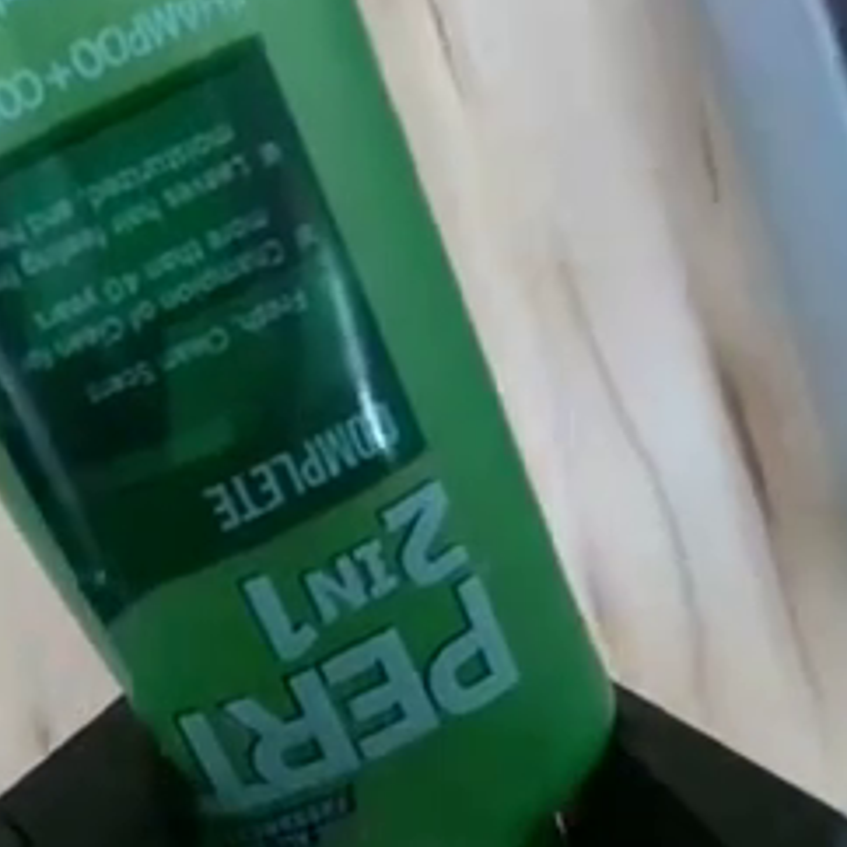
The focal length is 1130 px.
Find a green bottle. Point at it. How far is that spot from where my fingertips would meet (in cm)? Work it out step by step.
Where the fingertips would meet: pixel (385, 718), depth ≈ 10.9 cm
Green bottle: pixel (57, 64), depth ≈ 6.8 cm
Forward = object depth - fingertip depth = 6.8 - 10.9 = -4.1 cm
Right of the fingertips ≈ -2.4 cm
Down from the fingertips ≈ -4.6 cm
Total distance = sqrt(forward^2 + right^2 + down^2) = sqrt((-4.1)^2 + (-2.4)^2 + (-4.6)^2) = 6.6 cm
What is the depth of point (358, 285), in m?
0.07
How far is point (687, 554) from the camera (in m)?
0.23
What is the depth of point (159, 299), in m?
0.07
